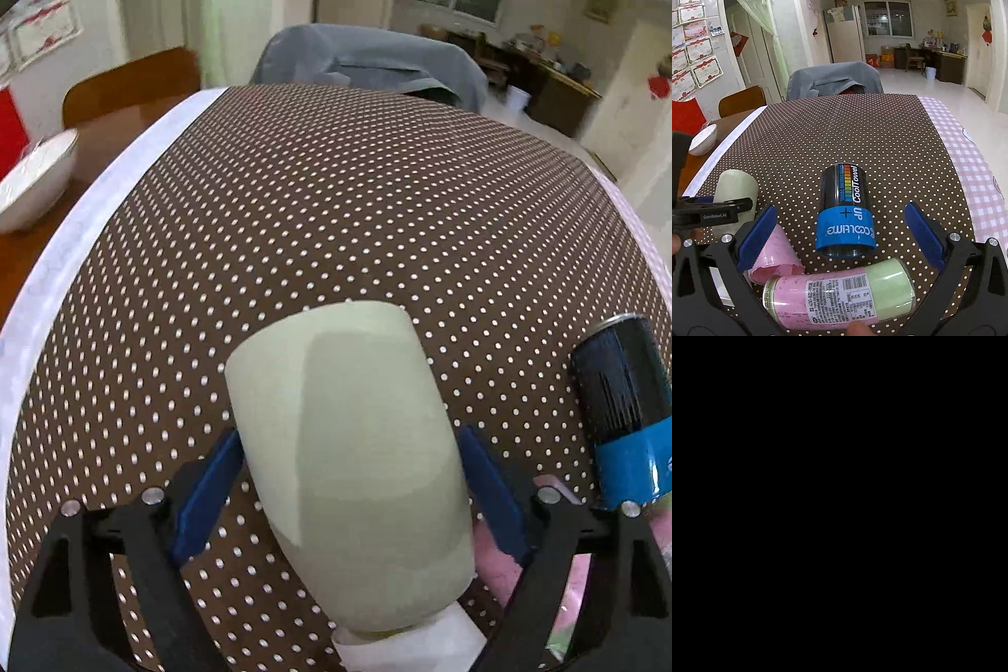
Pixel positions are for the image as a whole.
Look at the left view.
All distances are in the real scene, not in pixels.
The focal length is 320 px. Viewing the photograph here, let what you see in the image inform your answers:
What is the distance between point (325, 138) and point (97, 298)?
24.8 cm

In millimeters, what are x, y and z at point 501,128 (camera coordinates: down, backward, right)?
(-307, -347, 238)

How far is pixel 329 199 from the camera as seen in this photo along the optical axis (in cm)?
22.3

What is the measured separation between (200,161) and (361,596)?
0.328 metres

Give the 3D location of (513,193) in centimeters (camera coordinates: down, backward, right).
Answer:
(-14.0, -25.3, 17.2)

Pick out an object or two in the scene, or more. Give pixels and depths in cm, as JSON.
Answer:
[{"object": "brown polka-dot tablecloth", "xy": [346, 206], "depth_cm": 21.8}, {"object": "pale green cup", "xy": [351, 455], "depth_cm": 8.1}]

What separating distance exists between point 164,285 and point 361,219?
0.139m

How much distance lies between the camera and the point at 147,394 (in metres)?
0.146

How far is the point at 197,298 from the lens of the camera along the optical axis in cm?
17.5

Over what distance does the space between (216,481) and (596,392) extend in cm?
19.9

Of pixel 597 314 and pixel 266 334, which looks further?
pixel 597 314

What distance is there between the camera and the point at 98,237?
0.199 meters

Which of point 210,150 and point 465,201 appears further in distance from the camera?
point 210,150

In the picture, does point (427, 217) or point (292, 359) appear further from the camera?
point (427, 217)

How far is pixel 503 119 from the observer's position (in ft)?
7.108

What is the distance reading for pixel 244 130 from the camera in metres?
0.278

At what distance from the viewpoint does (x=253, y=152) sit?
10.01 inches

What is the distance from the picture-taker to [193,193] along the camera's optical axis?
22.3cm
